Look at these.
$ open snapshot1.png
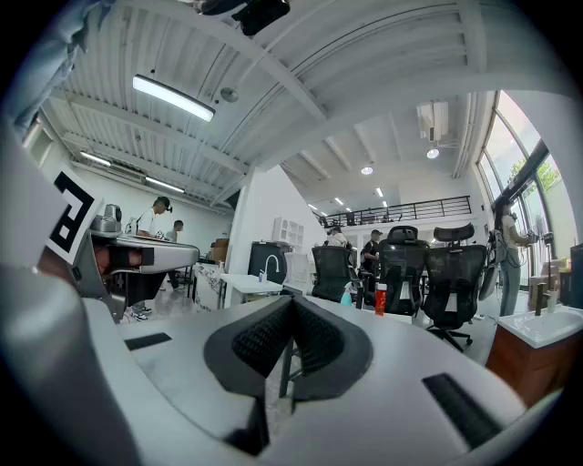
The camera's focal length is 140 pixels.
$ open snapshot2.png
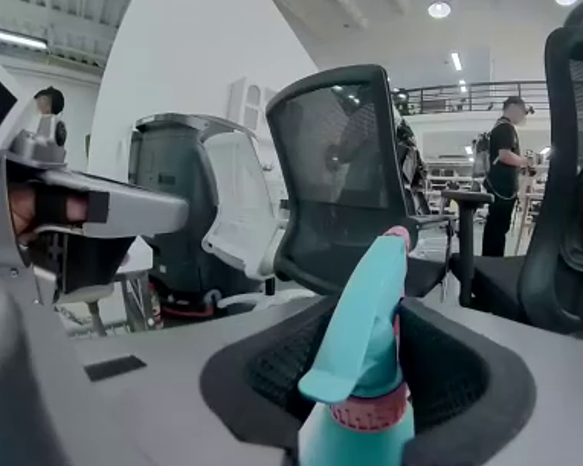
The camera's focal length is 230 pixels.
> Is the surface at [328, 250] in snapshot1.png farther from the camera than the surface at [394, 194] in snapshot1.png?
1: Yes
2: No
2
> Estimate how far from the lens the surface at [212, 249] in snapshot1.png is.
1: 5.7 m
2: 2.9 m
2
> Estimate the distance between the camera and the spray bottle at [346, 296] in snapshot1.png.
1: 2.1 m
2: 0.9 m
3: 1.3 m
2
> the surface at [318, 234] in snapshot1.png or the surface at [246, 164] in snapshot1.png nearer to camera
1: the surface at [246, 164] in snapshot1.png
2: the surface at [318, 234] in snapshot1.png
1
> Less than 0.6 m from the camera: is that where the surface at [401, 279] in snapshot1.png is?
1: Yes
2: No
2
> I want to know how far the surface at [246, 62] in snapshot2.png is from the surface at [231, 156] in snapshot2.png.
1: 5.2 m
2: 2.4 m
2
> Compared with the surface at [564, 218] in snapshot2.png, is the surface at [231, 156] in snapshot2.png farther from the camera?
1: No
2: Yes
2
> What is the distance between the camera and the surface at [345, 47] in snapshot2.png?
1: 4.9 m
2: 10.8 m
1
